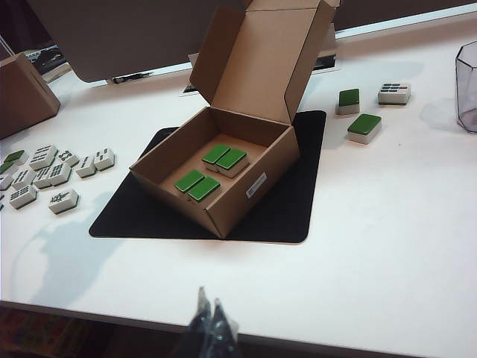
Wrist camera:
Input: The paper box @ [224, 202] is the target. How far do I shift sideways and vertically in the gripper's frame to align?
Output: 0.021 m to the left, 0.173 m down
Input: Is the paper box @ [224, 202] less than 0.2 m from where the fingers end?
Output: no
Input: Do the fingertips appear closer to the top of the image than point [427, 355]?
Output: yes
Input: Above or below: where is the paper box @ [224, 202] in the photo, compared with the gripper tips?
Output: above
